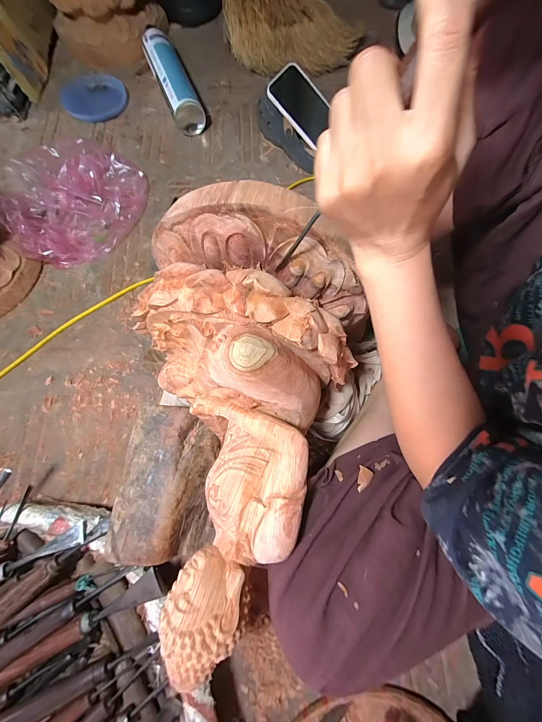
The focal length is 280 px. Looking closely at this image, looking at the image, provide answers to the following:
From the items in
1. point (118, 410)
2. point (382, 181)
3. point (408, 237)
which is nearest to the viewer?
point (382, 181)

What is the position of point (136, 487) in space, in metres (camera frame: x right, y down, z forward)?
(-0.152, 0.141, 0.334)

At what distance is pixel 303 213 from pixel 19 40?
847 millimetres

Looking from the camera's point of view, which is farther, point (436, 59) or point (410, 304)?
point (410, 304)

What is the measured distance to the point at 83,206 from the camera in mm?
526

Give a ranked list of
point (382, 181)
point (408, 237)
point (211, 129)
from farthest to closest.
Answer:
point (211, 129)
point (408, 237)
point (382, 181)

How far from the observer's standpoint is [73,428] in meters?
0.444

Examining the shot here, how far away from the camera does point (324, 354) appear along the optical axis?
243 millimetres

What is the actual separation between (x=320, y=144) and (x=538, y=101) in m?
0.196

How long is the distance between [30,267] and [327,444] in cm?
57.8

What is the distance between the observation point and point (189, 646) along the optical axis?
0.236 metres

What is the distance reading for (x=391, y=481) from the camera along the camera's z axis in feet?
0.902

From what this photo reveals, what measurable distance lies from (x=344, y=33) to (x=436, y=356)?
2.911ft

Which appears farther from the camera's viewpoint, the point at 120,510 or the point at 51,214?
the point at 51,214

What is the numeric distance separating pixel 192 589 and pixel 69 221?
615mm

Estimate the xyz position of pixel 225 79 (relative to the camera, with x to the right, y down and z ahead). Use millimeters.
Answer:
(-107, -671, 633)

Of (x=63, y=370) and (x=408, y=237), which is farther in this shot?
(x=63, y=370)

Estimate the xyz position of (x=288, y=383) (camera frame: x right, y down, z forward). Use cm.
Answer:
(1.5, 1.7, 23.9)

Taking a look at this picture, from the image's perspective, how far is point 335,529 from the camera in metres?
0.257

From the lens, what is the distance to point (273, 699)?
1.233ft

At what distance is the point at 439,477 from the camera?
0.722ft

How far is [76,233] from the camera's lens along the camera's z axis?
1.681 feet

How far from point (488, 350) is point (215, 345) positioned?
268 mm
